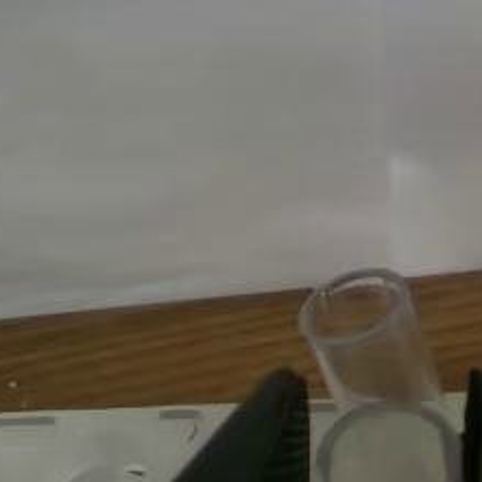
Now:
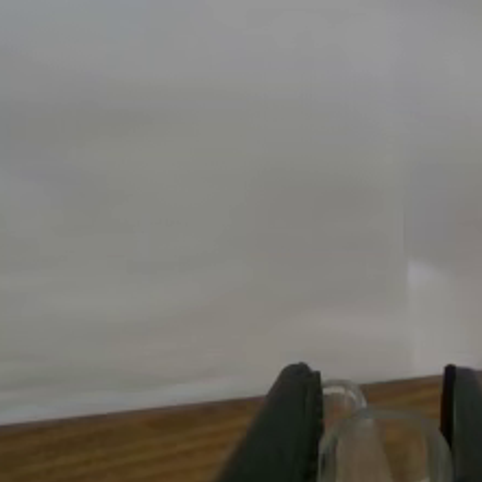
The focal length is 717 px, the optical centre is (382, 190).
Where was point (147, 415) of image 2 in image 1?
[116, 313]
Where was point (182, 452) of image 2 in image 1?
[152, 349]
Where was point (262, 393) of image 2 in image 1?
[236, 292]
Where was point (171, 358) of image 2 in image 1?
[140, 254]
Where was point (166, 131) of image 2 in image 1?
[128, 2]
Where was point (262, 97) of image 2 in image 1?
out of view
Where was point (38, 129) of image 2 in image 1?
out of view
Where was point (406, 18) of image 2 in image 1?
out of view
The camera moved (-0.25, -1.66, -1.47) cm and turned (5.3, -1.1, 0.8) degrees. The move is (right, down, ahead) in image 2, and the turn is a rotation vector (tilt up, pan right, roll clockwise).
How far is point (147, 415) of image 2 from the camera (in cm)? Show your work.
Match in image 1: (116, 313)
Lens distortion: small
With the camera's turn undone = (116, 313) rotated by (-5.3, 1.1, -0.8) degrees = (128, 385)
Shift in y = 385 - 415 = -30 px
Pixels from centre = 385 - 190 = 195 px
Depth = (focal length × move down - pixels from centre × move ahead) / shift = (717 × (-1.66) - 195 × (-1.47)) / (-30) = (-1190.22 - (-286.65)) / (-30) = -903.57 / (-30) = 30.1 cm
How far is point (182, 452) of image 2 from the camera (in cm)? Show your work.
Match in image 1: (152, 349)
Lens distortion: small
With the camera's turn undone = (152, 349) rotated by (-5.3, 1.1, -0.8) degrees = (164, 422)
Shift in y = 422 - 452 = -30 px
Pixels from centre = 422 - 190 = 232 px
Depth = (focal length × move down - pixels from centre × move ahead) / shift = (717 × (-1.66) - 232 × (-1.47)) / (-30) = (-1190.22 - (-341.04)) / (-30) = -849.18 / (-30) = 28.3 cm
